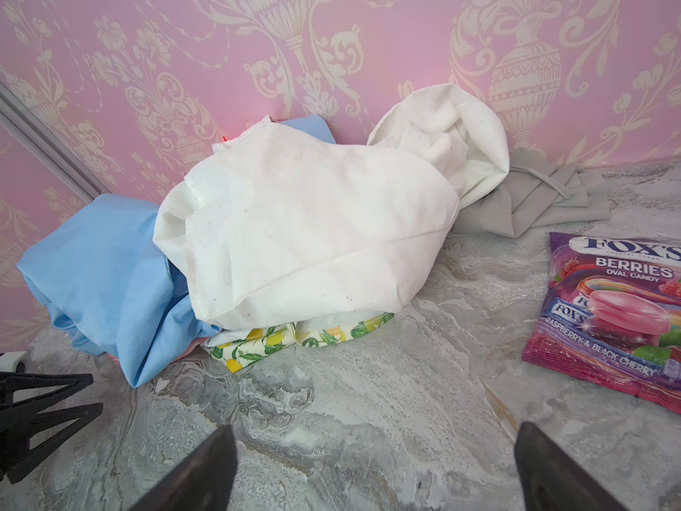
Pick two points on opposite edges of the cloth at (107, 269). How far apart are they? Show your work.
True span ≈ 20.0 cm
Edges: (71, 217), (171, 361)
Apparent span = √((171 - 71)² + (361 - 217)²) = 175 px
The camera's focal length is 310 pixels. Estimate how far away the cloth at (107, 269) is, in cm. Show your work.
Depth = focal length × true span / apparent span = 310 × 20.0 / 175 = 35.4 cm
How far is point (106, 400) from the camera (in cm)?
40.3
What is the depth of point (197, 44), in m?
0.43
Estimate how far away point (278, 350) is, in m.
0.37
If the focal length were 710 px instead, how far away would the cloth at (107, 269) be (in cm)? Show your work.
Depth = focal length × true span / apparent span = 710 × 20.0 / 175 = 81.1 cm
